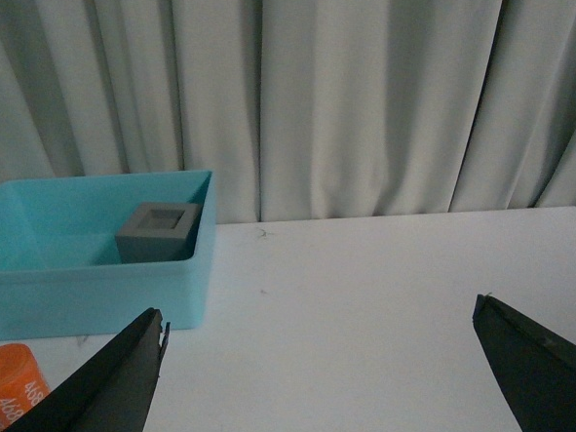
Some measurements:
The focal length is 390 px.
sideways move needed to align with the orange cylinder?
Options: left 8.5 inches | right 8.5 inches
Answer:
left 8.5 inches
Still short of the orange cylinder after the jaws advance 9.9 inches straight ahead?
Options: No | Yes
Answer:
No
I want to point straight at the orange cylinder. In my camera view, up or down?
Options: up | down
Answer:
down
